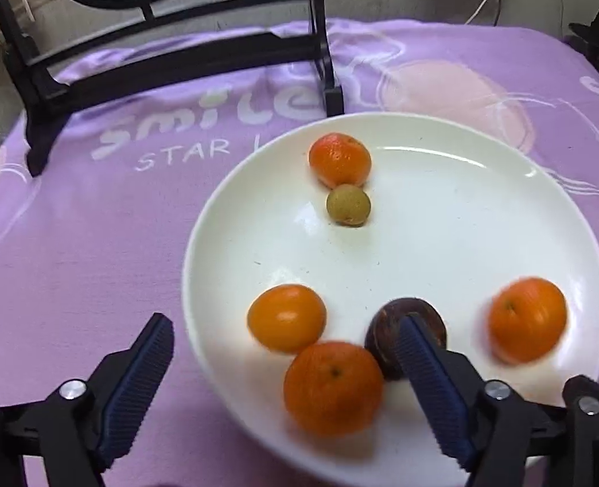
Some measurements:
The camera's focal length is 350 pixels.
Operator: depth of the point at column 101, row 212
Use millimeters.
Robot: 256 millimeters
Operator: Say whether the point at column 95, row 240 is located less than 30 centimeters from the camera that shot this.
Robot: yes
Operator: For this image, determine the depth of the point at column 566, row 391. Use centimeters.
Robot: 12.2 centimeters
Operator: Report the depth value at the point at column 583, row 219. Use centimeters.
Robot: 17.9 centimeters
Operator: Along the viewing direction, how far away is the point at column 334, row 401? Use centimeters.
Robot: 13.2 centimeters
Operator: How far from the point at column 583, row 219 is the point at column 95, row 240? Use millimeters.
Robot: 354 millimeters
